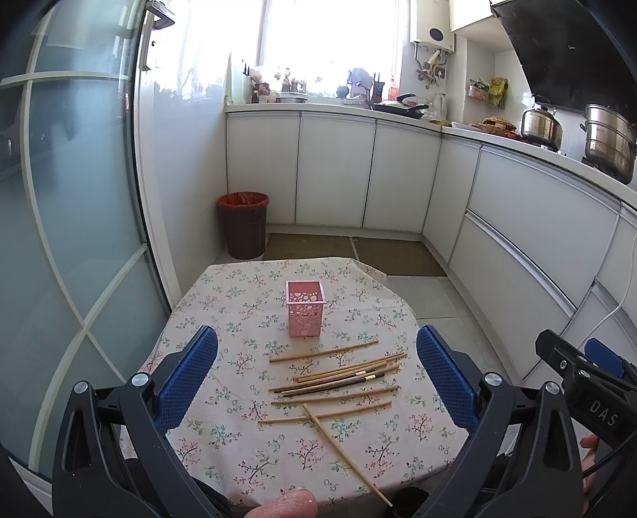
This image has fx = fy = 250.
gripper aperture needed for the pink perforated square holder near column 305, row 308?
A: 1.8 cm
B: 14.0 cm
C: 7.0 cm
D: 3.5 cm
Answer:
C
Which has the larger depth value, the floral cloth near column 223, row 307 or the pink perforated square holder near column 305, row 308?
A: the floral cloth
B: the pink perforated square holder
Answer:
A
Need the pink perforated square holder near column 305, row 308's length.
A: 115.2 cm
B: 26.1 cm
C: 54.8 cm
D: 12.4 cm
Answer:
D
